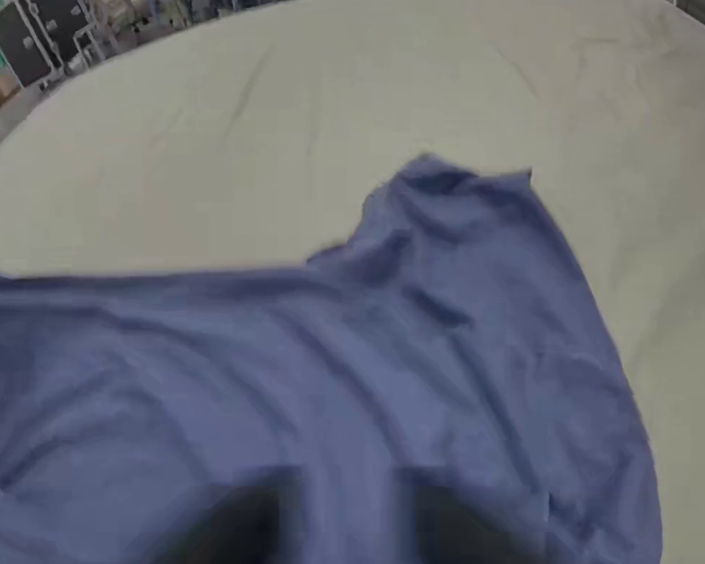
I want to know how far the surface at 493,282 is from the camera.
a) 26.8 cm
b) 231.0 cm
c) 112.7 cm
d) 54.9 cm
a)

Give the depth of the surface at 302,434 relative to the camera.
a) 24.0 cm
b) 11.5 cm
a)

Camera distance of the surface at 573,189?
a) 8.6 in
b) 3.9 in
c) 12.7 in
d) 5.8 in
c)

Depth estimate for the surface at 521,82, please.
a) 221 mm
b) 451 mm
b)

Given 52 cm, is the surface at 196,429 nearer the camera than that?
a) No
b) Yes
b)

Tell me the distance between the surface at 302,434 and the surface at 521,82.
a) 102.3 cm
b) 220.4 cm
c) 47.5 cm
c)

